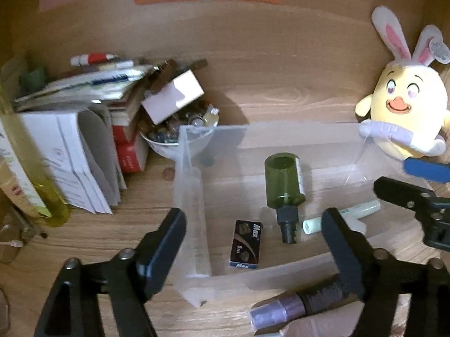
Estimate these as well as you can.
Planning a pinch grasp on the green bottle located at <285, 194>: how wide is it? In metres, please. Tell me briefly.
Approximately 0.039 m.
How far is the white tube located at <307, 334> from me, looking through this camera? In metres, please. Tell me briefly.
That's 0.119 m.
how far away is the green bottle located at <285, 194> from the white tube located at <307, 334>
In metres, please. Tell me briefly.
Around 0.134 m.
